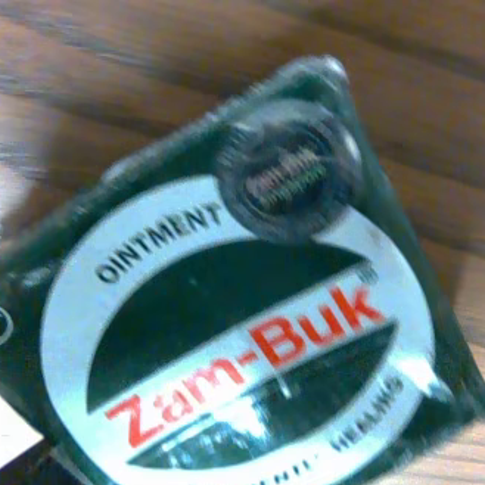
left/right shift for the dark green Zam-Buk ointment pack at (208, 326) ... Left 0.013 m
